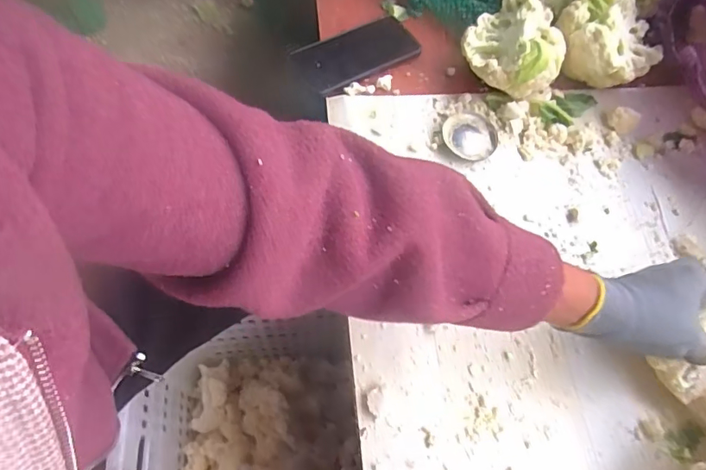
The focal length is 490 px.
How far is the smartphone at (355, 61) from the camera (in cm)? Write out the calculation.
Edge pixels: (298, 79), (412, 35)
Actual span parallel to the image plane ≈ 15.5 cm
Span in pixels = √((412 - 298)² + (79 - 35)²) = 122 px
Distance from the camera = focal length · actual span / span in pixels = 490 · 15.5 / 122 = 62.3 cm
